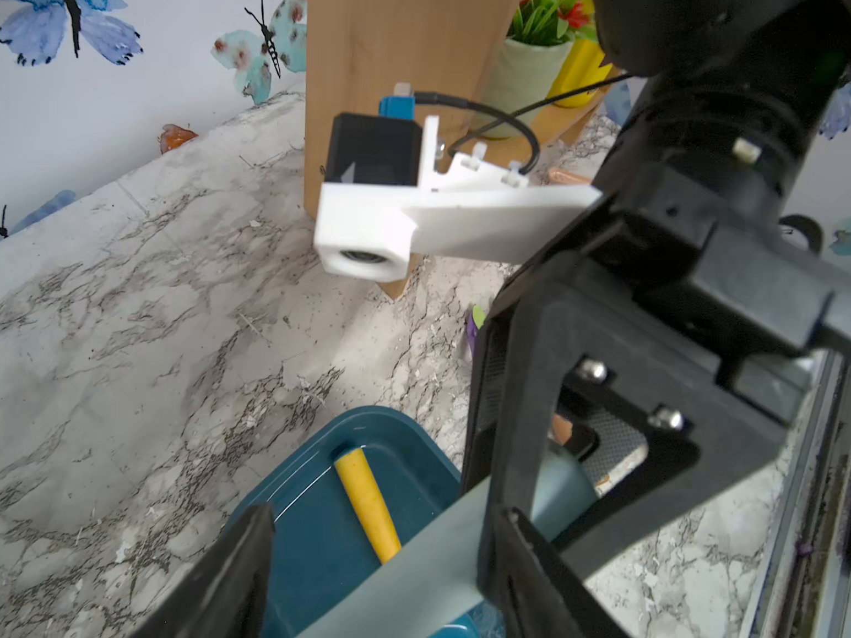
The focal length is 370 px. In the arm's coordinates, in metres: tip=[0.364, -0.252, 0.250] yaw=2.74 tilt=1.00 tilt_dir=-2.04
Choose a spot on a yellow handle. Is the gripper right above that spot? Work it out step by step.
Yellow handle: pixel (351, 465)
Spot straight below the gripper: (353, 537)
Error right in the picture ≈ -0.003 m
Error up in the picture ≈ 0.046 m
Picture right, in the arm's axes = (cos(yaw), sin(yaw)) = (cos(2.74), sin(2.74)) = (-0.920, 0.391)
Picture up, in the arm's axes = (-sin(yaw), cos(yaw)) = (-0.391, -0.920)
Move = error right * picture right + error up * picture up = -0.003 * (-0.920, 0.391) + 0.046 * (-0.391, -0.920) = (-0.015, -0.043) m
Goal = tip + move = (0.364, -0.252) + (-0.015, -0.043) = (0.349, -0.295) m
Distance to move = sqrt((-0.015)^2 + (-0.043)^2) = 0.046 m
Lined up (within 0.02 m)? 0.046 >= 0.02, so no
